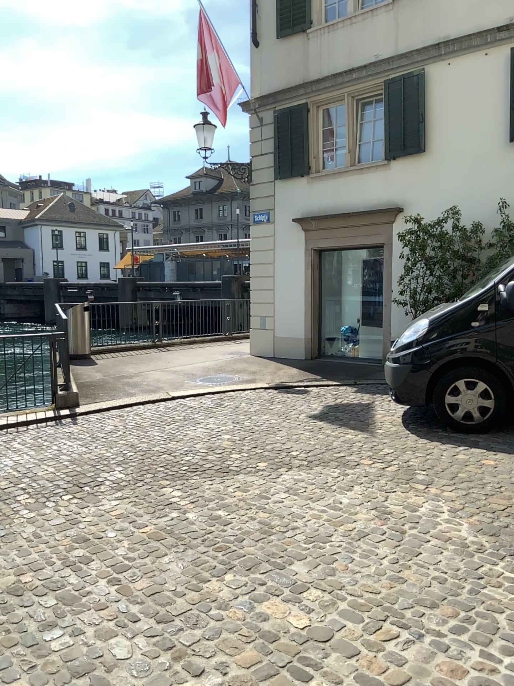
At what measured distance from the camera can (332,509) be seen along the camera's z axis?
145 inches

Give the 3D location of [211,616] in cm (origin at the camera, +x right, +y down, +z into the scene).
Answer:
(-21, 122, 252)

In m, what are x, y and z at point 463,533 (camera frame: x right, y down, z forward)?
(1.18, 1.11, 3.29)

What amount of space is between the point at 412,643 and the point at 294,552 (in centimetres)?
93

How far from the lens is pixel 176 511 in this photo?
3730 mm

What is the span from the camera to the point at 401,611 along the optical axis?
2.51 m

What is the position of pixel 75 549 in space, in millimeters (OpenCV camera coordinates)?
(-1042, 1185, 3242)

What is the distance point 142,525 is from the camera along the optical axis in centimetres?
354

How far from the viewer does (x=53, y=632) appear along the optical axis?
8.06 ft

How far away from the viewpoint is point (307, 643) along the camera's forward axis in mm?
2312

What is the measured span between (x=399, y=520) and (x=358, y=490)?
0.52 metres

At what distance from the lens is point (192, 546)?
3.22m

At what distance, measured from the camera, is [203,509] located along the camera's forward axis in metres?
3.76

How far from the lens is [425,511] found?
11.8 feet
